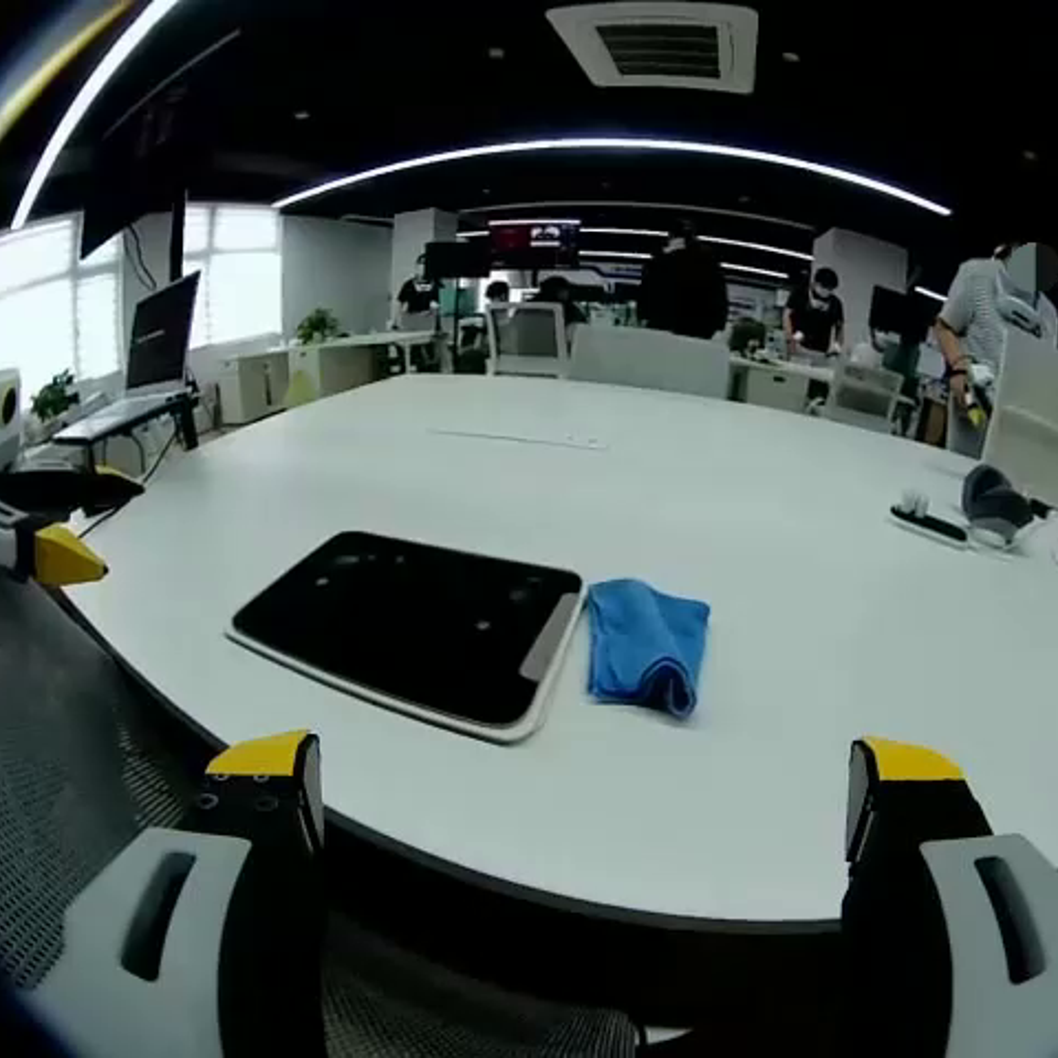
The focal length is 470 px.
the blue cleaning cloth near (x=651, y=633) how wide 6.6 centimetres, roughly.
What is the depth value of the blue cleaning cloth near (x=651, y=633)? Depth: 25.2 centimetres.
